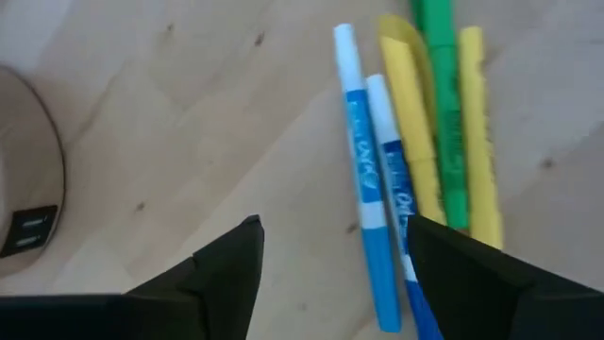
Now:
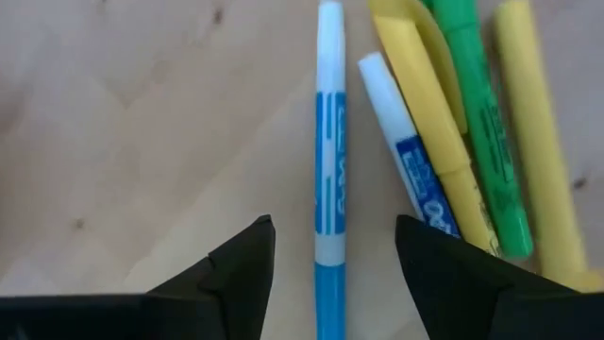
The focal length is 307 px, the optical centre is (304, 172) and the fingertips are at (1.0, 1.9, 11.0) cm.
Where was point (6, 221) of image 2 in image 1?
[82, 206]
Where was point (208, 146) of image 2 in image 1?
[247, 141]
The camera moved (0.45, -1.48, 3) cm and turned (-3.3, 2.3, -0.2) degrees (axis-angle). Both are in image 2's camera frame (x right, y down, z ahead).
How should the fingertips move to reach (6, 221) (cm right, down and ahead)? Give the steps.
Same point in image 1: (82, 206)
Lens distortion: small
Corrected for the turn = (82, 206) rotated by (3.3, -2.3, 0.2) degrees = (64, 188)
Disparity in x = 64 - 6 = 58 px
Pixels from centre = 64 - 304 = -240 px
Depth = (focal length * move right - pixels from centre * move ahead) / disparity = (307 * 0.45 - (-240) * 3) / 58 = (138.15 - (-720)) / 58 = 858.15 / 58 = 14.8 cm
Right of the camera: about -14.6 cm
Down from the camera: about 2.4 cm
From the fingertips = (right, down, depth) - fingertips = (-14.6, 2.4, 14.8) - (1.0, 1.9, 11.0) = (-15.6, 0.5, 3.8) cm
Is that point where the fingertips would close? no
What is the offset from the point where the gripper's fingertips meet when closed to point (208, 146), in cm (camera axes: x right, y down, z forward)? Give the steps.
Same point in image 1: (247, 141)
Lens distortion: small
Corrected for the turn = (247, 141) rotated by (3.3, -2.3, 0.2) degrees = (234, 122)
Disparity in x = 234 - 208 = 26 px
Pixels from centre = 234 - 304 = -70 px
Depth = (focal length * move right - pixels from centre * move ahead) / disparity = (307 * 0.45 - (-70) * 3) / 26 = (138.15 - (-210)) / 26 = 348.15 / 26 = 13.4 cm
Right of the camera = (x - centre x) * depth / focal length = (208 - 304) * 13.4 / 307 = -4.2 cm
Down from the camera = (y - centre y) * depth / focal length = (146 - 172) * 13.4 / 307 = -1.1 cm
From the fingertips = (right, down, depth) - fingertips = (-4.2, -1.1, 13.4) - (1.0, 1.9, 11.0) = (-5.2, -3.0, 2.4) cm
Is that point where the fingertips would close? no
